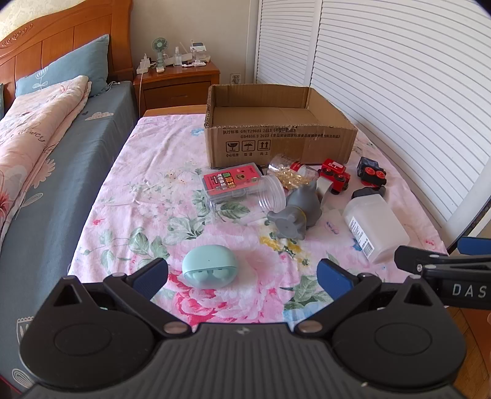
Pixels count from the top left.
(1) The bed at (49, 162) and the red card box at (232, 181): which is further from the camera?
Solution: bed
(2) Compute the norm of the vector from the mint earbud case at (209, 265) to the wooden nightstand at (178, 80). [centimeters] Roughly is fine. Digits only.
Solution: 115
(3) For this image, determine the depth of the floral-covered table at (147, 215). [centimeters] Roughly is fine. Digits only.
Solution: 30
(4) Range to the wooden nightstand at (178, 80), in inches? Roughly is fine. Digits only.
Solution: 42
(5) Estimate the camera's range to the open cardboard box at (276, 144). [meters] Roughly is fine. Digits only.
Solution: 0.35
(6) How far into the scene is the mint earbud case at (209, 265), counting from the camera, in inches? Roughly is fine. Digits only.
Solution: 9
